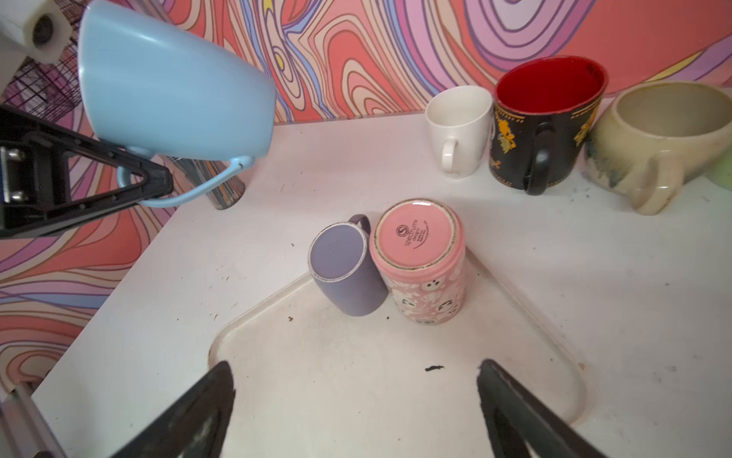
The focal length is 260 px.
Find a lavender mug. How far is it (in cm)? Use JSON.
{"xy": [344, 271], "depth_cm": 27.4}
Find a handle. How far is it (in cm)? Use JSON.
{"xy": [537, 182], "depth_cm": 27.0}
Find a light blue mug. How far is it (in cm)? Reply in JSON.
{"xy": [174, 97], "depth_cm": 16.0}
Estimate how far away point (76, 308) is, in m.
0.557
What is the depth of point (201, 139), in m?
0.178
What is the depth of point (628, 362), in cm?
22.6
